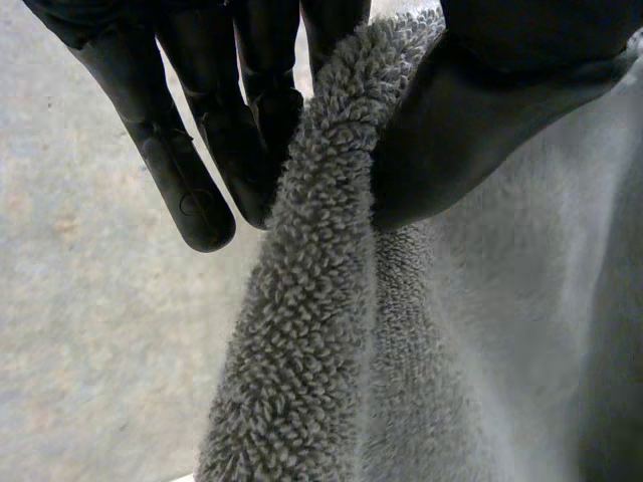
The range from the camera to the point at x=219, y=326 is 65.4 cm.
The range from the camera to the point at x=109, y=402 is 57.5 cm.
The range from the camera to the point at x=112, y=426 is 57.5 cm.
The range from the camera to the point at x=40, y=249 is 54.7 cm.
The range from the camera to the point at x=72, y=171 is 56.9 cm.
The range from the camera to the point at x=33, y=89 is 55.2 cm.
